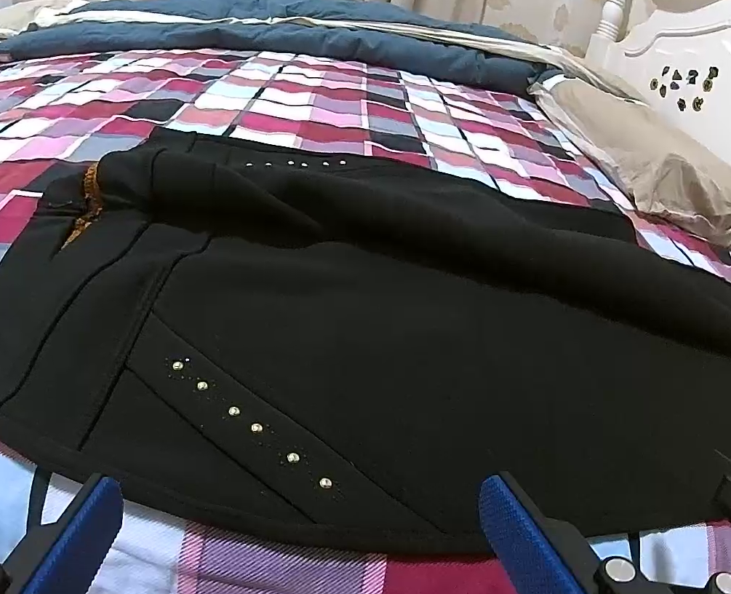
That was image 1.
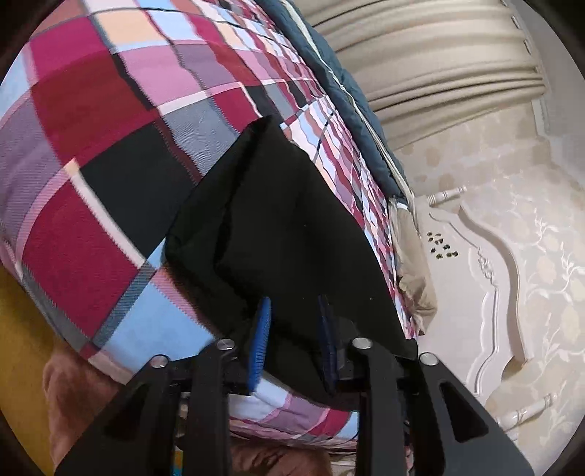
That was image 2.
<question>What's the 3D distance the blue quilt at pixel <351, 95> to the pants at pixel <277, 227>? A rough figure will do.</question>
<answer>about 36 inches</answer>
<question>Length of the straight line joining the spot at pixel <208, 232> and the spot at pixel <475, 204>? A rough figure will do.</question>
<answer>about 70 inches</answer>
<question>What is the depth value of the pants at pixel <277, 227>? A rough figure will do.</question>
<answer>about 7 inches</answer>
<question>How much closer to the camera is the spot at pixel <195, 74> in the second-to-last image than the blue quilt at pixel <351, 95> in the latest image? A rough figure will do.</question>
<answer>7 inches</answer>
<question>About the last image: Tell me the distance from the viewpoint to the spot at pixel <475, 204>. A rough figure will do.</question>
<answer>about 48 inches</answer>
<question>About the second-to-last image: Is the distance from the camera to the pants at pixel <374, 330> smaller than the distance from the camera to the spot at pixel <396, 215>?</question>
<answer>yes</answer>
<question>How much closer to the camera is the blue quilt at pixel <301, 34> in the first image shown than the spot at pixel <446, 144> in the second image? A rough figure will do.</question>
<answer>23 inches</answer>
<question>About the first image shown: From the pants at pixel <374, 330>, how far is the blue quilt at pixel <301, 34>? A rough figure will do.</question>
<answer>about 34 inches</answer>
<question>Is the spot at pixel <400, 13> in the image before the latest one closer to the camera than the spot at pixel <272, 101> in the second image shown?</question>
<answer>no</answer>
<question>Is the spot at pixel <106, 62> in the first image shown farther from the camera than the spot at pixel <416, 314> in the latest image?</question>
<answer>no</answer>
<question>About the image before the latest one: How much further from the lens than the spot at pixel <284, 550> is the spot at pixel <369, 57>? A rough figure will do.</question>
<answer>about 29 inches</answer>
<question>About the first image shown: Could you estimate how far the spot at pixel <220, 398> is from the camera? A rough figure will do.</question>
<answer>about 7 inches</answer>
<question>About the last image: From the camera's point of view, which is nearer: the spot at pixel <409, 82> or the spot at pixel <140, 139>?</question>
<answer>the spot at pixel <140, 139></answer>
